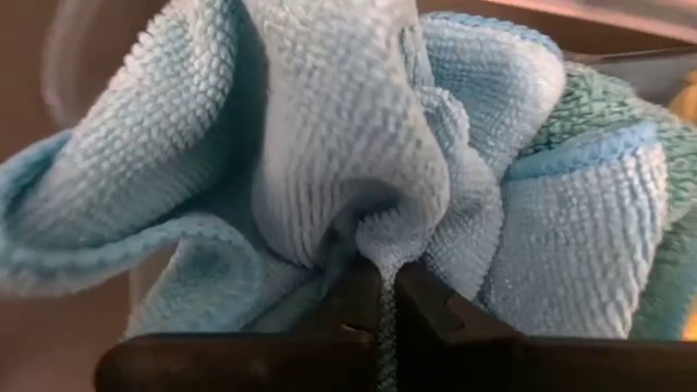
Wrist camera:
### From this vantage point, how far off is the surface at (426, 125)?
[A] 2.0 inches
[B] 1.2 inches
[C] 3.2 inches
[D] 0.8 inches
C

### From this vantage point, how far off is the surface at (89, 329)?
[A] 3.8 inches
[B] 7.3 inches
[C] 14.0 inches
B

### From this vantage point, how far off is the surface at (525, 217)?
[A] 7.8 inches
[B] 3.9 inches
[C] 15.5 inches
B

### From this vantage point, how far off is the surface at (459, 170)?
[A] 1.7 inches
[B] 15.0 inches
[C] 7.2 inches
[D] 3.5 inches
D

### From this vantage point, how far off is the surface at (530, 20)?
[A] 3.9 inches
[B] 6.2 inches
B

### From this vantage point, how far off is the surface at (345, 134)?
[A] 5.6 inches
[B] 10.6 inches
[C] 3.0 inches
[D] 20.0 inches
C

